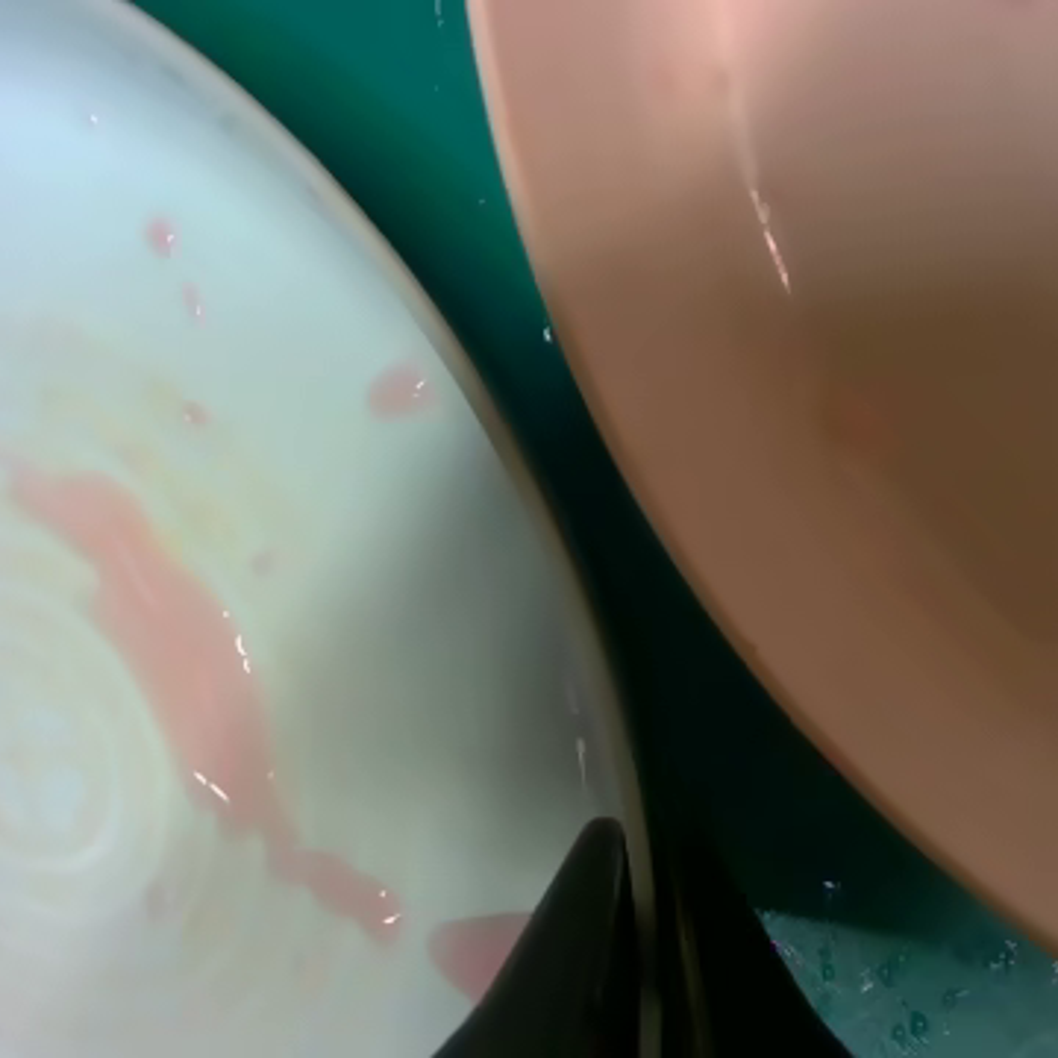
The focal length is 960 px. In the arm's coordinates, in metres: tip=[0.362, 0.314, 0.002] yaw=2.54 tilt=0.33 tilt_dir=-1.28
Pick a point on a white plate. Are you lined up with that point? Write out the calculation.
White plate: pixel (374, 559)
Where the gripper would land: (651, 855)
Gap right in the image: about -0.031 m
Gap up in the image: about 0.030 m
Image right, in the arm's axes = (cos(yaw), sin(yaw)) = (cos(2.54), sin(2.54)) = (-0.824, 0.566)
Image up, in the arm's axes = (-sin(yaw), cos(yaw)) = (-0.566, -0.824)
Move = gap right * image right + gap up * image up = -0.031 * (-0.824, 0.566) + 0.030 * (-0.566, -0.824) = (0.009, -0.042) m
Target = tip + move = (0.362, 0.314) + (0.009, -0.042) = (0.371, 0.272) m
Distance to move = sqrt(0.009^2 + (-0.042)^2) = 0.043 m
Lined up (within 0.02 m)? 0.043 >= 0.02, so no
